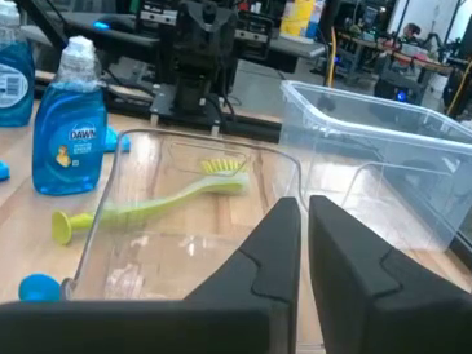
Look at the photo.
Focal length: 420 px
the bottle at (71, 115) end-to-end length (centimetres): 17
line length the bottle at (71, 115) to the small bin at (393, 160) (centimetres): 34
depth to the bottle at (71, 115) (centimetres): 42
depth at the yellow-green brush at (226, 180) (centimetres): 54
